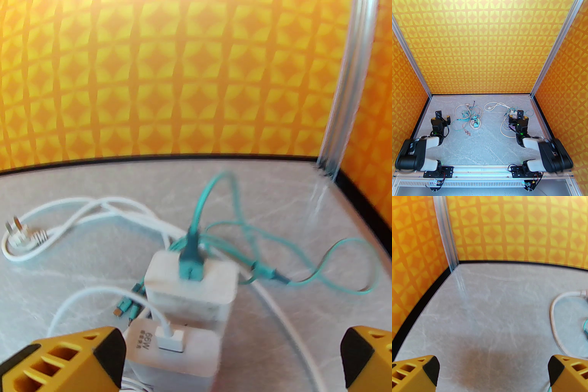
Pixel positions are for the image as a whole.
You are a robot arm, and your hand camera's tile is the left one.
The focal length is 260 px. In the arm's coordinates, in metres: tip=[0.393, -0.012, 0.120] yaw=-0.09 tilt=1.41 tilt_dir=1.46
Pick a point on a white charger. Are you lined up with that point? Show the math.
White charger: at (194, 364)
Going straight down, the gripper lands at: (222, 364)
Error right in the picture ≈ -0.014 m
Error up in the picture ≈ 0.000 m
Picture right, in the arm's axes = (cos(yaw), sin(yaw)) = (cos(-0.09), sin(-0.09)) = (0.996, -0.090)
Picture up, in the arm's axes = (-sin(yaw), cos(yaw)) = (0.090, 0.996)
Move = error right · picture right + error up · picture up = -0.014 · (0.996, -0.090) + 0.000 · (0.090, 0.996) = (-0.014, 0.001) m
Goal = tip + move = (0.393, -0.012) + (-0.014, 0.001) = (0.379, -0.011) m
Distance to move = √((-0.014)² + 0.001²) = 0.014 m
Lined up (within 0.02 m)? 0.014 < 0.02, so yes
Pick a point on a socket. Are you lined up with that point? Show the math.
Socket: at (210, 294)
Going straight down, the gripper lands at: (222, 364)
Error right in the picture ≈ -0.008 m
Error up in the picture ≈ 0.041 m
Picture right, in the arm's axes = (cos(yaw), sin(yaw)) = (cos(-0.09), sin(-0.09)) = (0.996, -0.090)
Picture up, in the arm's axes = (-sin(yaw), cos(yaw)) = (0.090, 0.996)
Move = error right · picture right + error up · picture up = -0.008 · (0.996, -0.090) + 0.041 · (0.090, 0.996) = (-0.004, 0.042) m
Goal = tip + move = (0.393, -0.012) + (-0.004, 0.042) = (0.389, 0.030) m
Distance to move = √((-0.004)² + 0.042²) = 0.042 m
Lined up (within 0.02 m)? 0.042 ≥ 0.02, so no
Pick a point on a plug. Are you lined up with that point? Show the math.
Plug: at (189, 264)
Going straight down, the gripper lands at: (222, 364)
Error right in the picture ≈ -0.020 m
Error up in the picture ≈ 0.050 m
Picture right, in the arm's axes = (cos(yaw), sin(yaw)) = (cos(-0.09), sin(-0.09)) = (0.996, -0.090)
Picture up, in the arm's axes = (-sin(yaw), cos(yaw)) = (0.090, 0.996)
Move = error right · picture right + error up · picture up = -0.020 · (0.996, -0.090) + 0.050 · (0.090, 0.996) = (-0.015, 0.052) m
Goal = tip + move = (0.393, -0.012) + (-0.015, 0.052) = (0.378, 0.040) m
Distance to move = √((-0.015)² + 0.052²) = 0.054 m
Lined up (within 0.02 m)? 0.054 ≥ 0.02, so no
